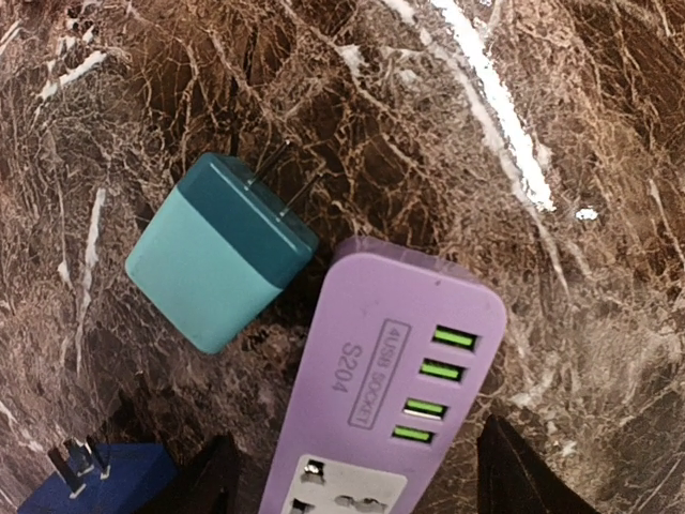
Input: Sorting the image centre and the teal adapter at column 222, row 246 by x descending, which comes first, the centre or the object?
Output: the centre
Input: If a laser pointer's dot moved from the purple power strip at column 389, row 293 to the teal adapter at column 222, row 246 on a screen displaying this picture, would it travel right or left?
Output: left
